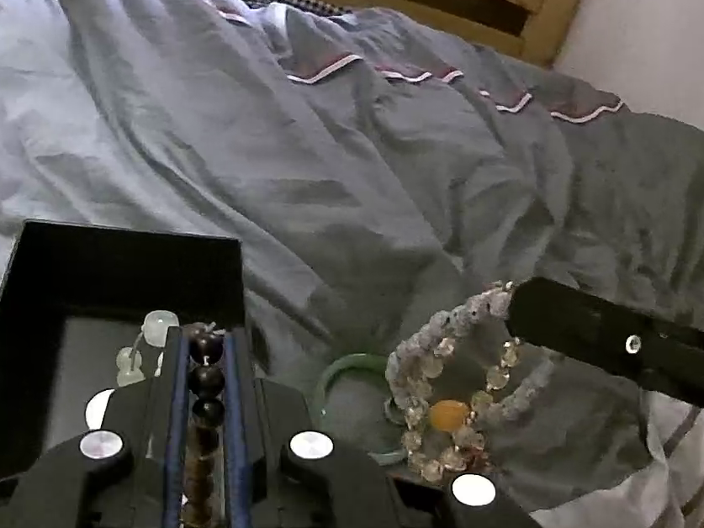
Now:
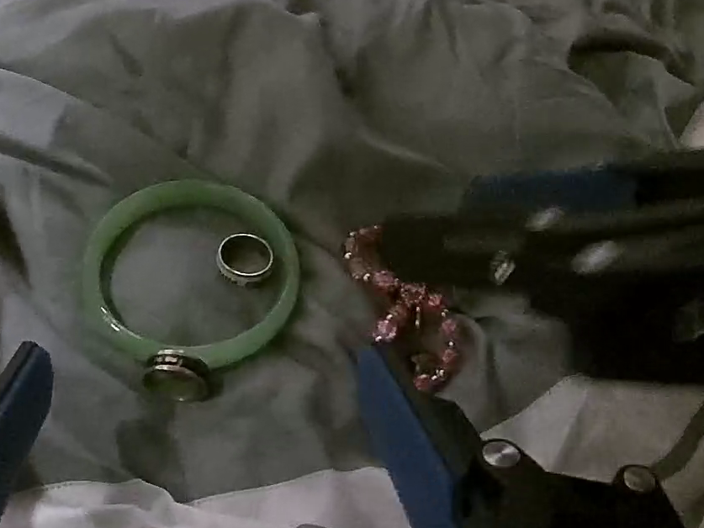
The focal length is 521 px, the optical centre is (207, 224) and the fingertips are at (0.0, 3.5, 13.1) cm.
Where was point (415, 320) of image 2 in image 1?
[473, 463]
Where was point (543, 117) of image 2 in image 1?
[569, 365]
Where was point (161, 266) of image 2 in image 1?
[354, 402]
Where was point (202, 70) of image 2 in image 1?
[395, 286]
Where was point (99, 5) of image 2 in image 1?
[342, 213]
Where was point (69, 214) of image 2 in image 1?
[306, 356]
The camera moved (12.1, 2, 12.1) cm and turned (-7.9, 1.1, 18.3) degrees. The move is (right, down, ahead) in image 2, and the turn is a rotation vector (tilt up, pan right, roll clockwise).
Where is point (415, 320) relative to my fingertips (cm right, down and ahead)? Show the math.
Match in image 1: (473, 463)
Lens distortion: too large to triangulate
Depth ≈ 16.3 cm
Right of the camera ≈ 7.0 cm
Down from the camera ≈ 3.2 cm
Offset = (right, down, depth) - fingertips = (7.0, 3.2, 16.3) - (0.0, 3.5, 13.1) = (7.0, -0.3, 3.2) cm
Between the fingers? no
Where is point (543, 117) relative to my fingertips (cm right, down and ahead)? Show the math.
Match in image 1: (569, 365)
Lens distortion: too large to triangulate
Depth ≈ 17.5 cm
Right of the camera ≈ 13.6 cm
Down from the camera ≈ -4.4 cm
Offset = (right, down, depth) - fingertips = (13.6, -4.4, 17.5) - (0.0, 3.5, 13.1) = (13.6, -7.9, 4.4) cm
Between the fingers? no
